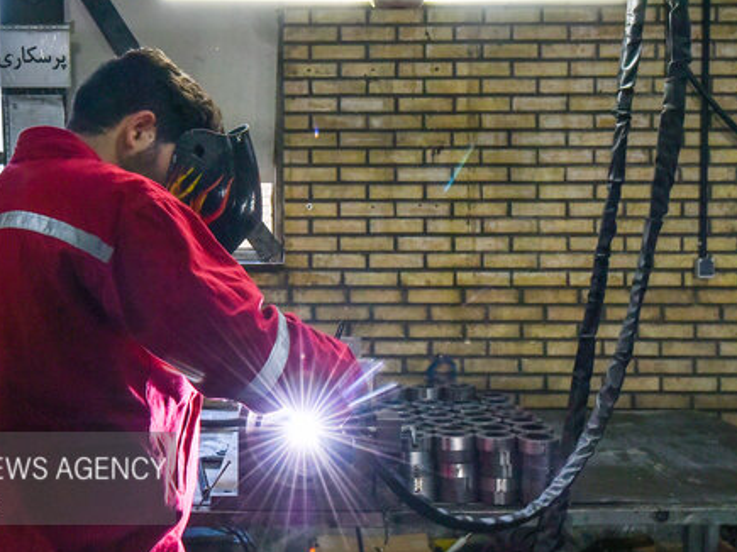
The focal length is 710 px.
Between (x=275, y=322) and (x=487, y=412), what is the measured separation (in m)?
1.76

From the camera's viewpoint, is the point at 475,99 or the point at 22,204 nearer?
the point at 22,204

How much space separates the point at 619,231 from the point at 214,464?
267cm

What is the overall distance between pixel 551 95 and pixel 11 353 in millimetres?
3473

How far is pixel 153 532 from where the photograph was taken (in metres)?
1.53

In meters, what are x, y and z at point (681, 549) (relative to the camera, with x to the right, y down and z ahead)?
(1.58, 1.38, 3.71)

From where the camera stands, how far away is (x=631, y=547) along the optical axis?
12.0 feet

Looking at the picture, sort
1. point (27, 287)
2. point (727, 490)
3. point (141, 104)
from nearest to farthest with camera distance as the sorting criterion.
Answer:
1. point (27, 287)
2. point (141, 104)
3. point (727, 490)

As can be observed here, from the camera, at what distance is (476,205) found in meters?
4.12

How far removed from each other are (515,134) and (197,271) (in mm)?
3144

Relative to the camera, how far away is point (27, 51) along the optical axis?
3749mm

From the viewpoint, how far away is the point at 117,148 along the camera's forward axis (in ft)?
5.42

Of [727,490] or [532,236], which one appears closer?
[727,490]

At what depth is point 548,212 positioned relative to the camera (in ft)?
13.6

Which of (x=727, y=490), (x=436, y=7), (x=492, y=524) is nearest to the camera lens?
(x=492, y=524)

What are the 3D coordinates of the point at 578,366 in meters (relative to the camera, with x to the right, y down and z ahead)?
(0.65, 0.28, 2.26)

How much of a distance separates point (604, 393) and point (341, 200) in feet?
7.62

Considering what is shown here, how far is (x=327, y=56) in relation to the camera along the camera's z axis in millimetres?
4043

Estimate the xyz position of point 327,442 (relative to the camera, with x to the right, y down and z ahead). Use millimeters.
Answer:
(-125, 505, 2158)

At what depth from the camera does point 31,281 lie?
4.33 ft

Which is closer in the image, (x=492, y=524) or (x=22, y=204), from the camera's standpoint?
(x=22, y=204)

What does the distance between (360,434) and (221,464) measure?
0.66 meters

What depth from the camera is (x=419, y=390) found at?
134 inches
